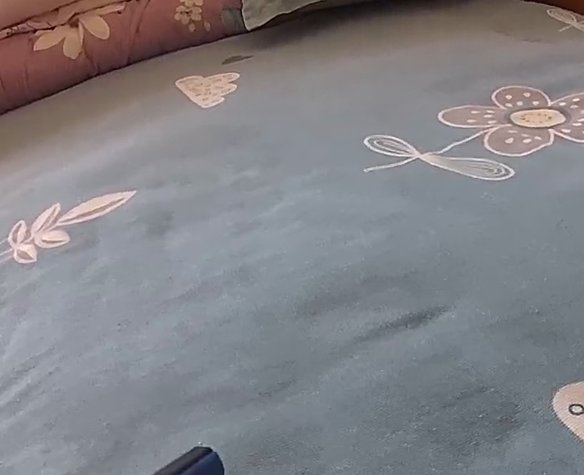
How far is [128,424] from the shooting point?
0.912 ft

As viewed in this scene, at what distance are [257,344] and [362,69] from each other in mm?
434

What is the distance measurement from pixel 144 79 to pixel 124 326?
0.523 m

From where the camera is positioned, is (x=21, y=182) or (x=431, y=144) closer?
(x=431, y=144)

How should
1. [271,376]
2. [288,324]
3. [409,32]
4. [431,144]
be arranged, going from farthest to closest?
[409,32] > [431,144] > [288,324] > [271,376]

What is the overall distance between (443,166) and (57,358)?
29.3 cm

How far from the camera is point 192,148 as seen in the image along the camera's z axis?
54.3 centimetres

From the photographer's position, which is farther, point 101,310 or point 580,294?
point 101,310

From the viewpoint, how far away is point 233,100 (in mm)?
634

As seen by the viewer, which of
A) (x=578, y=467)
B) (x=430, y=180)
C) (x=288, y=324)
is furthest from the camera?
(x=430, y=180)

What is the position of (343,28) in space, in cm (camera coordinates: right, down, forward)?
(6.1, -29.1, 81.7)

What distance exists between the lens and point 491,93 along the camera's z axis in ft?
1.807

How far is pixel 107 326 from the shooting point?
0.348 meters

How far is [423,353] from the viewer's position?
0.923 feet

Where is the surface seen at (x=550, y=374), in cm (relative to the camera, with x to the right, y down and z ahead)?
(11.6, 6.1, 25.4)

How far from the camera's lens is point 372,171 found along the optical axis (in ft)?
1.465

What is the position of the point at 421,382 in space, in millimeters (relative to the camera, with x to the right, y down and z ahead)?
(58, 66, 267)

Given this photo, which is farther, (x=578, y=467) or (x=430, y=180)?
(x=430, y=180)

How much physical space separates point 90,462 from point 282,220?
0.672ft

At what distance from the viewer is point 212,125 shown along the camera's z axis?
0.580m

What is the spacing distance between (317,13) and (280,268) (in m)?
0.669

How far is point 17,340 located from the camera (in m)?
0.358

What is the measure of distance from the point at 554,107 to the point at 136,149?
0.384 m
